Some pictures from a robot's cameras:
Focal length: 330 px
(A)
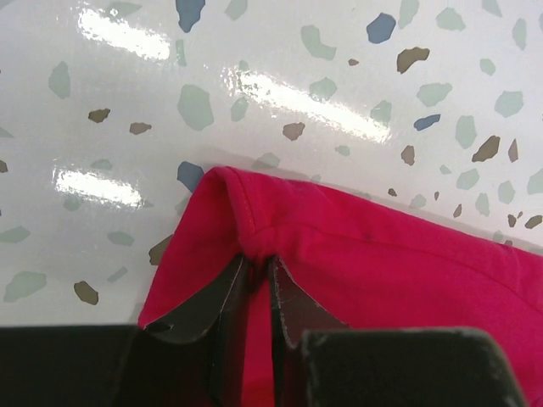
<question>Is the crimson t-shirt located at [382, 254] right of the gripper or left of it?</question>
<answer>right</answer>
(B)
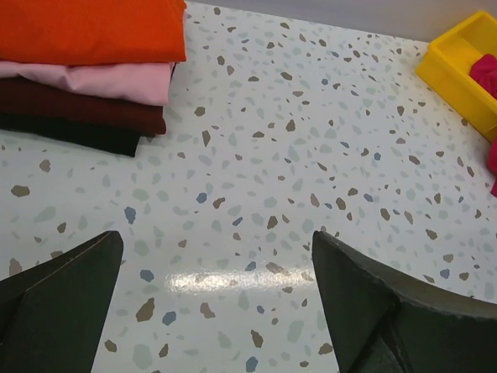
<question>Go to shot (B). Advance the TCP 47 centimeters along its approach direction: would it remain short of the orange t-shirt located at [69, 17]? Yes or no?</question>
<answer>no</answer>
